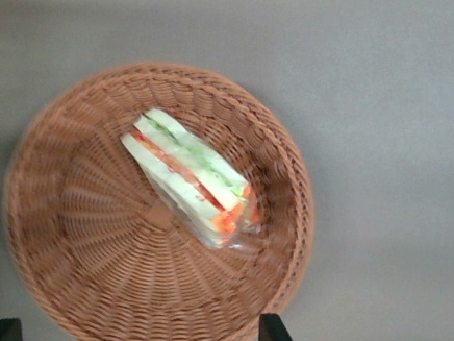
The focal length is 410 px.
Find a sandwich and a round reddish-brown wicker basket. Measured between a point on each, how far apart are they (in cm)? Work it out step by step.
Sandwich: at (190, 176), depth ≈ 31.3 cm
Round reddish-brown wicker basket: at (125, 283), depth ≈ 43.5 cm
Gap in the image plane ≈ 13.4 cm
Depth gap = 43.5 - 31.3 = 12.2 cm
Straight-line distance = √(gap in the image plane² + depth gap²) = √(13.4² + 12.2²) = 18.1 cm
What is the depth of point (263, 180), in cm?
40.6
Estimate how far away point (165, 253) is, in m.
0.425
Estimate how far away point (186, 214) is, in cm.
34.3
